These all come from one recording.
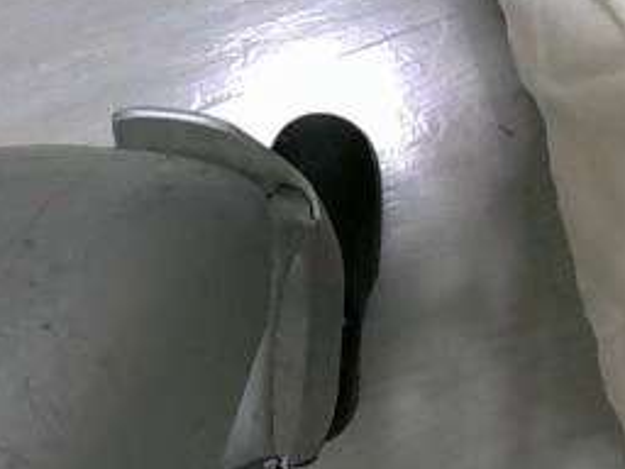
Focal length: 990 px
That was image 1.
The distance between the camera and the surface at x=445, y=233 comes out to 612 mm.
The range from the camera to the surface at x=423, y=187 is 611 mm.
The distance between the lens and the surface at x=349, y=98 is 611 mm.
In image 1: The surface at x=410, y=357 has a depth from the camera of 621 mm.
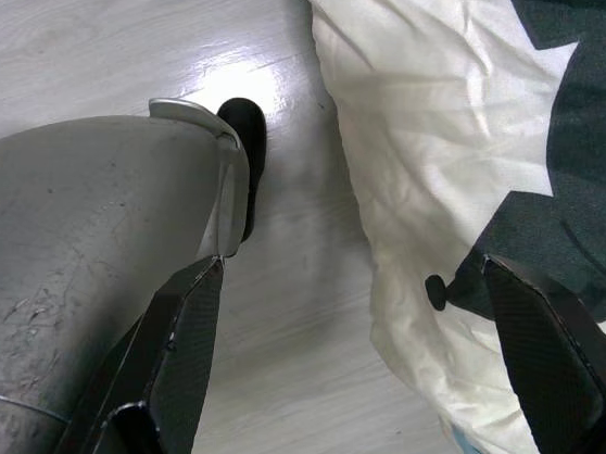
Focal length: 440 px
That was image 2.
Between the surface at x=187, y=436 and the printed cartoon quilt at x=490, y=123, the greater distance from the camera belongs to the printed cartoon quilt at x=490, y=123.
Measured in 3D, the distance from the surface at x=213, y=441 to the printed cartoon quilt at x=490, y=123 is 707 mm.
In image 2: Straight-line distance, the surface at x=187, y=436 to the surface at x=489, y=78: 149 mm.
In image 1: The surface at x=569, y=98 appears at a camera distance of 219 mm.
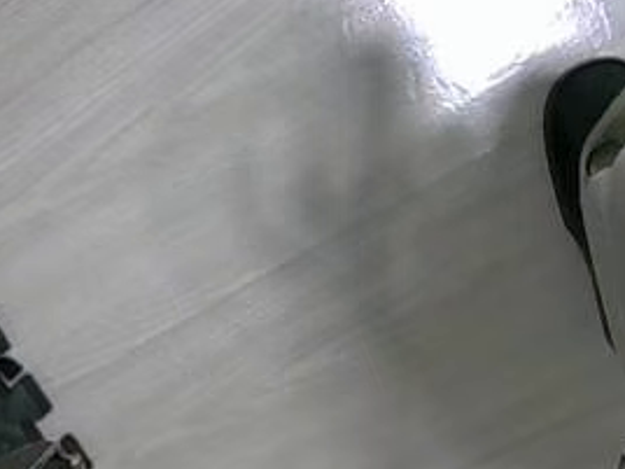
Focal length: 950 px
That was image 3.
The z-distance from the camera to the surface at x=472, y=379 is 632 mm.
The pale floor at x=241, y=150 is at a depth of 620 mm.
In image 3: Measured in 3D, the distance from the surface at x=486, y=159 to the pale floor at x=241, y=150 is 154 mm.
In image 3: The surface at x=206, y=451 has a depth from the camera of 664 mm.
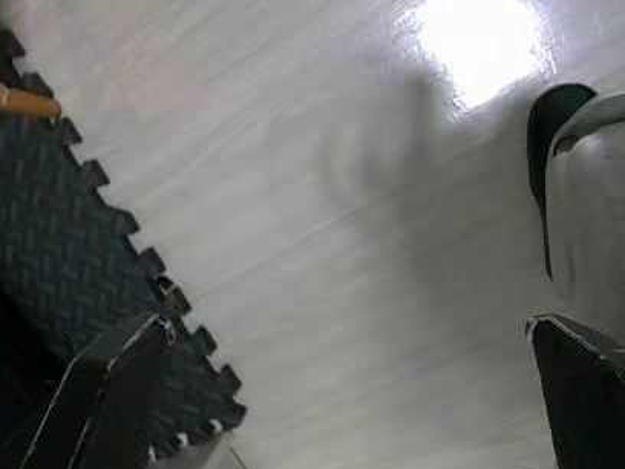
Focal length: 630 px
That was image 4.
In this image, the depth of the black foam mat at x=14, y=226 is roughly 698 mm.
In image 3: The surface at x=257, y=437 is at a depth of 658 mm.
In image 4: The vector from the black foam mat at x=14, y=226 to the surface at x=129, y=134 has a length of 175 mm.
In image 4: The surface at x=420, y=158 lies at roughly 607 mm from the camera.
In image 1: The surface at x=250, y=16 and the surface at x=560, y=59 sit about 413 mm from each other.
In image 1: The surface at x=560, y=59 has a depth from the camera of 218 mm.
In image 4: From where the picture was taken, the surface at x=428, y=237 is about 625 mm away.
